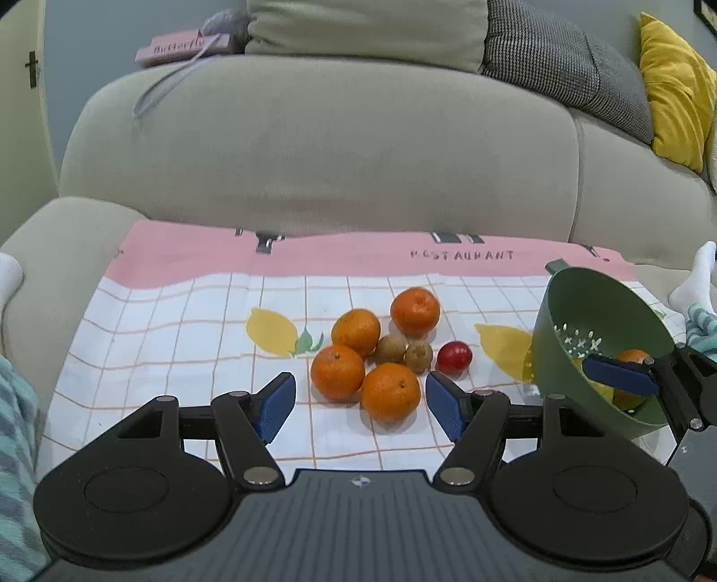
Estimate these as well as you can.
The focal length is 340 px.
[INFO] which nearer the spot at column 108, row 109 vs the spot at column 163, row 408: The spot at column 163, row 408
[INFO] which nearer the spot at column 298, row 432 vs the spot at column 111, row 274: The spot at column 298, row 432
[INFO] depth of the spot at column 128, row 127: 39.0 centimetres
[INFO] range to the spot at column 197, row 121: 41.0 centimetres
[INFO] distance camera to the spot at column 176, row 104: 39.5 centimetres
